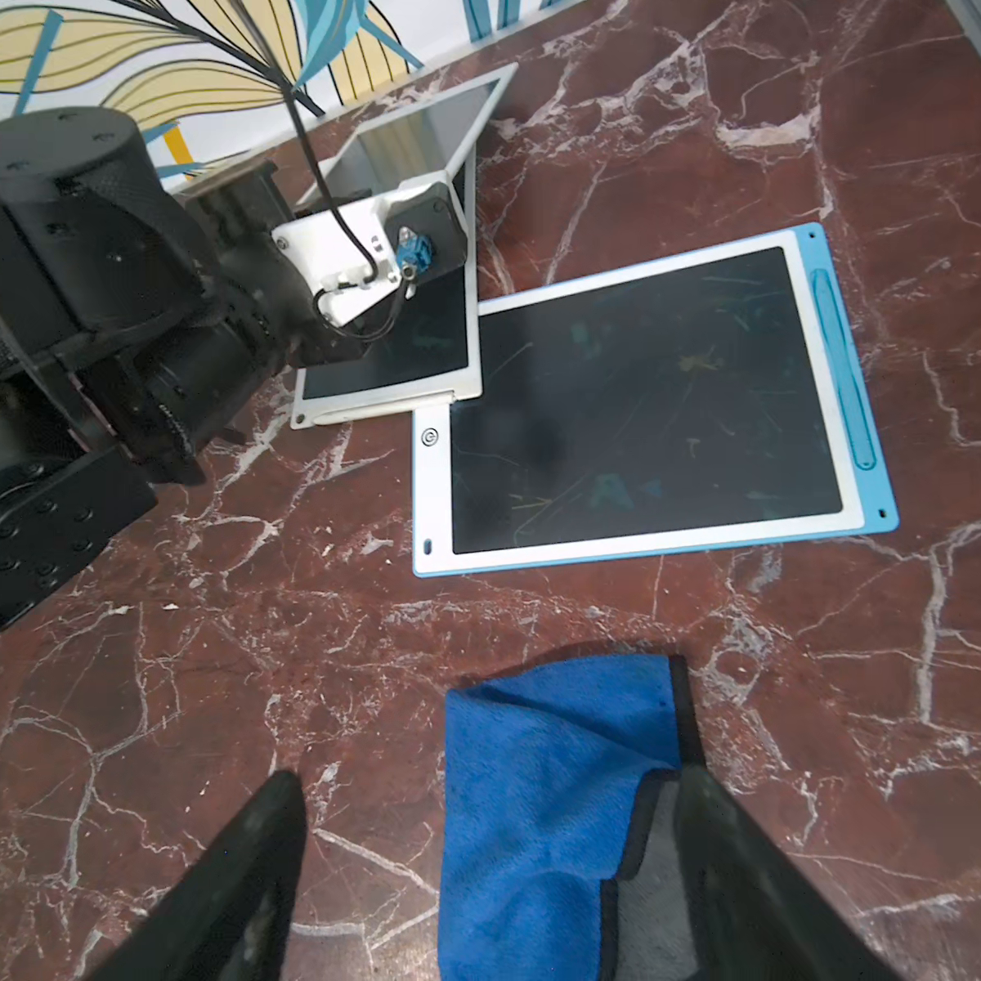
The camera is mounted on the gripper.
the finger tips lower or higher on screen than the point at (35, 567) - lower
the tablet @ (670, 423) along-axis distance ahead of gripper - 27 centimeters
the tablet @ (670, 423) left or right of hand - right
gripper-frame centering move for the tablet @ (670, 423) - 12 centimeters right / 4 centimeters down
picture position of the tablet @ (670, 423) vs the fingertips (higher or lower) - higher
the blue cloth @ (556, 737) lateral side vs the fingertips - right
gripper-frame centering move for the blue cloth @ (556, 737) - 4 centimeters right / 16 centimeters down
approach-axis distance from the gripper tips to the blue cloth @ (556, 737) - 15 centimeters
